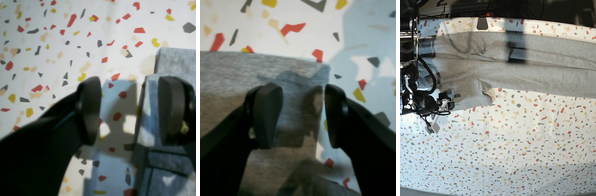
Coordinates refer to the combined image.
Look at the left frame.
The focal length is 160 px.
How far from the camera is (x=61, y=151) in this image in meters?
0.078

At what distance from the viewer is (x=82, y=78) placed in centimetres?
20.9

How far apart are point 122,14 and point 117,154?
171 mm

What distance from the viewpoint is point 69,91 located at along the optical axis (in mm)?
212

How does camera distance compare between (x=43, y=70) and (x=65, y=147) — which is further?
(x=43, y=70)

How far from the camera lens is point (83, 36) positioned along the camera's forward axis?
22.4 centimetres

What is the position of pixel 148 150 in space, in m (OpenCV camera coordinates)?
(0.047, 0.049, 0.144)

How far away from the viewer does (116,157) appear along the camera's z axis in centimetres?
16.9

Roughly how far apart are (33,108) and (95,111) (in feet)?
0.478

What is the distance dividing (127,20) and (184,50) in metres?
0.086

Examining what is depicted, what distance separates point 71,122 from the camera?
0.274ft

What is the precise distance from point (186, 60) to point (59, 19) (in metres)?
0.187

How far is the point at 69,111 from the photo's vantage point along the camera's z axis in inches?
3.34

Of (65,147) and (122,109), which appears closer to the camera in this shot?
(65,147)

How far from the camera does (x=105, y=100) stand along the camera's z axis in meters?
0.190

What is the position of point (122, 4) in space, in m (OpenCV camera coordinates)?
(0.032, -0.121, 0.210)

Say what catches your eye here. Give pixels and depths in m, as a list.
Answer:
- table (58, 35): 0.241 m
